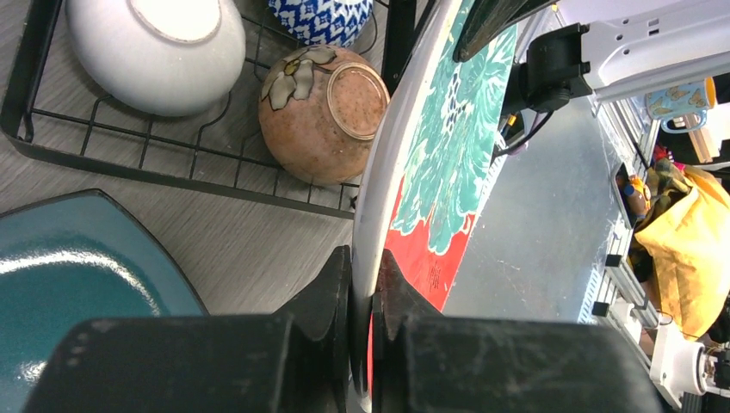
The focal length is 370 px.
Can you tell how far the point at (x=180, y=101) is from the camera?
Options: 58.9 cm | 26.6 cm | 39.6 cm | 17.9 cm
26.6 cm
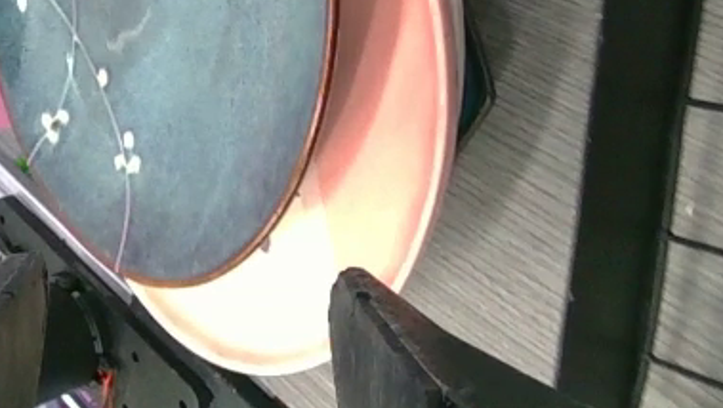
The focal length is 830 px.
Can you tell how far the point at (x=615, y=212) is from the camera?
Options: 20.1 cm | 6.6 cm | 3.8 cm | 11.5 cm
20.1 cm
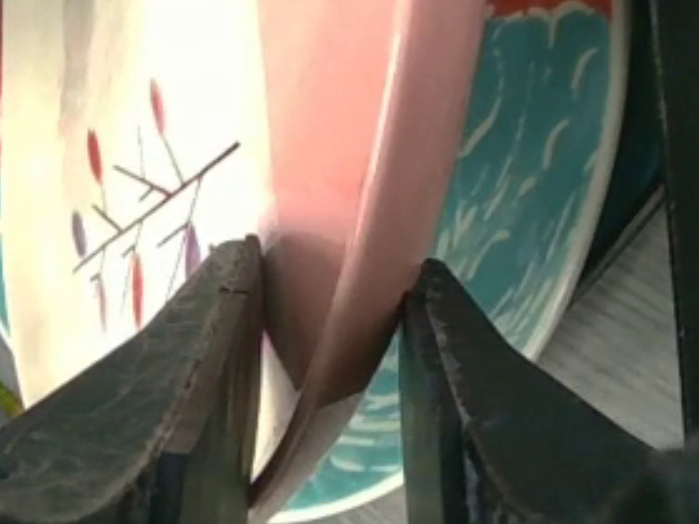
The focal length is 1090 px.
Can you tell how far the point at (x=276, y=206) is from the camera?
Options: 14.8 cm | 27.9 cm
14.8 cm
